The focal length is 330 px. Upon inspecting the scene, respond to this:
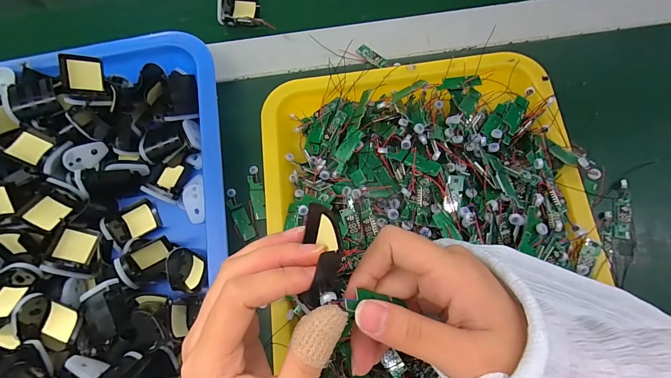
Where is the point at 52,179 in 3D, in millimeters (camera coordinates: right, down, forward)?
(-258, -9, 300)

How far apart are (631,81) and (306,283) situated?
0.381 metres

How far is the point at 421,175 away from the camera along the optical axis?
25.4 centimetres

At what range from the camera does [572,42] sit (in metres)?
0.334

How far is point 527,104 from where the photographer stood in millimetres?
286

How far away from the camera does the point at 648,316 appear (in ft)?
0.760

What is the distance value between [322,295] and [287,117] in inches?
8.28

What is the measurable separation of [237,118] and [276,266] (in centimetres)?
22.9

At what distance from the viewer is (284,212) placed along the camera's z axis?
284 millimetres

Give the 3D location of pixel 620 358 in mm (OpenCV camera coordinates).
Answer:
(142, 84, 164)

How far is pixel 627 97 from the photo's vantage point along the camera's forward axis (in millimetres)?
318

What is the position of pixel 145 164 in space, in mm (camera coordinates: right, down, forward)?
(-180, -23, 312)

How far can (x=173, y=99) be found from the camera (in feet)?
1.013

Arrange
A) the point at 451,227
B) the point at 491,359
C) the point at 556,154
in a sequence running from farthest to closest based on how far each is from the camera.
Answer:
the point at 556,154 > the point at 451,227 > the point at 491,359

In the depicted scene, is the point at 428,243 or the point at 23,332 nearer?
the point at 428,243

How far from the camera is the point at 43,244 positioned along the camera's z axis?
278 mm

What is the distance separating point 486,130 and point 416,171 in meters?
0.078

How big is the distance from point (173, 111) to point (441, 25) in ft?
0.941

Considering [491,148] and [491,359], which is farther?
[491,148]

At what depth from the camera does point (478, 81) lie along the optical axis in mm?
299

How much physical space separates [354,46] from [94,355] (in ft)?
1.183

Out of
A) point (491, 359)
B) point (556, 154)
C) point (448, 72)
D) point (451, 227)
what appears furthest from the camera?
point (448, 72)

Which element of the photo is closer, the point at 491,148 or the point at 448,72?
the point at 491,148
